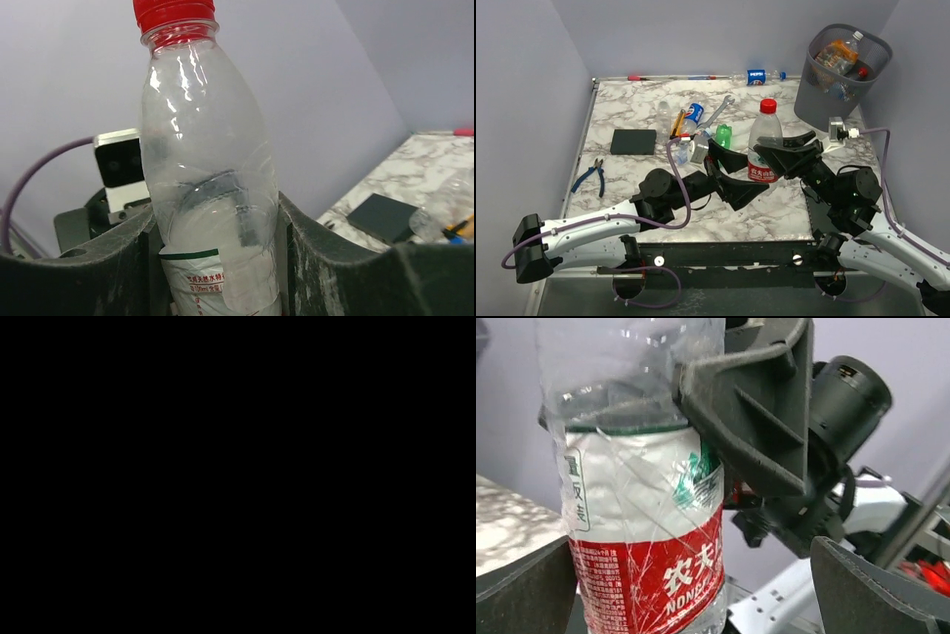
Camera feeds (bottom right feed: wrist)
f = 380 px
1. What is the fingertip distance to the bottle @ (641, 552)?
Something like 40mm.
